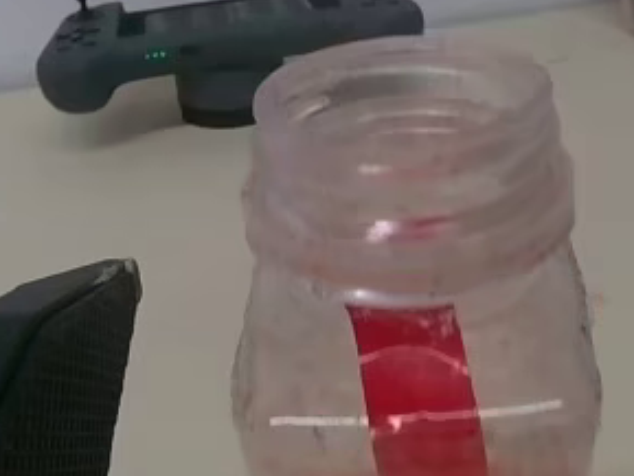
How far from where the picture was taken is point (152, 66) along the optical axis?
459 millimetres

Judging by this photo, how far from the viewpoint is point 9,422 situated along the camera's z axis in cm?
6.9

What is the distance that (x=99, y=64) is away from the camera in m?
0.448

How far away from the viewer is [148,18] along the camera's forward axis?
50.1 centimetres

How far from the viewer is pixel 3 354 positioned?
0.239ft

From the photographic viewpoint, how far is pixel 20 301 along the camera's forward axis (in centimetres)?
8.4

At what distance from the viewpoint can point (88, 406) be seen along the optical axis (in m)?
0.087
